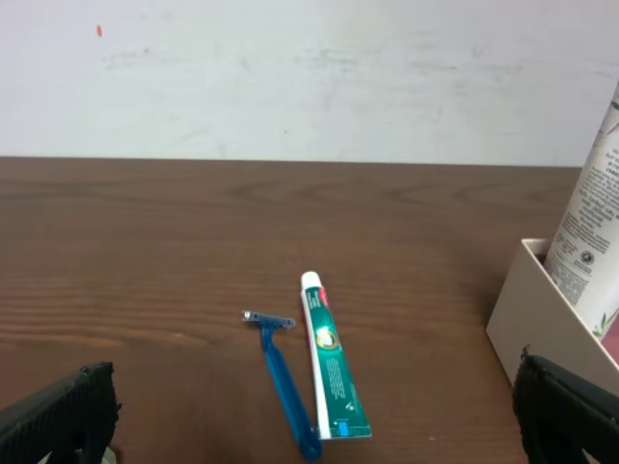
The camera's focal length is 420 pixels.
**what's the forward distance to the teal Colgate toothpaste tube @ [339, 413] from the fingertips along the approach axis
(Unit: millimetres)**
roughly 116 mm

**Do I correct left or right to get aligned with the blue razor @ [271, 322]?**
left

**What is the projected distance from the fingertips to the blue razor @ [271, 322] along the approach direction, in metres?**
roughly 0.199 m

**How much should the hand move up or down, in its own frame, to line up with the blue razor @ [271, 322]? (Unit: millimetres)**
down by 140 mm

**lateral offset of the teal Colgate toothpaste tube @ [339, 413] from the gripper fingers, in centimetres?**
right by 2.1 cm

